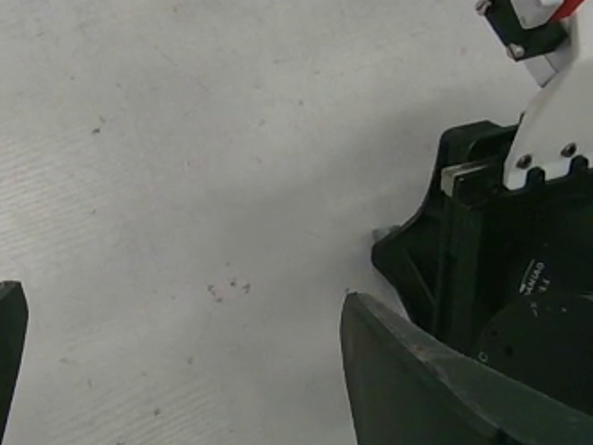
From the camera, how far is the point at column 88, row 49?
In camera coordinates, the point at column 88, row 49 has a depth of 338 mm.
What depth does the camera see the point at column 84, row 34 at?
From the look of it, the point at column 84, row 34 is 338 mm from the camera.
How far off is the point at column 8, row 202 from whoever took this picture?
The point at column 8, row 202 lies at roughly 317 mm from the camera.
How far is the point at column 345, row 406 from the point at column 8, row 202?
Going straight from the point at column 345, row 406 to the point at column 8, row 202 covers 197 mm.
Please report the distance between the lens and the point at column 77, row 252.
The camera is separated from the point at column 77, row 252 by 326 mm.
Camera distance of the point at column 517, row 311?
The camera depth at the point at column 517, row 311 is 185 mm.
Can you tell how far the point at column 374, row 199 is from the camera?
The distance from the camera to the point at column 374, row 199 is 384 mm.
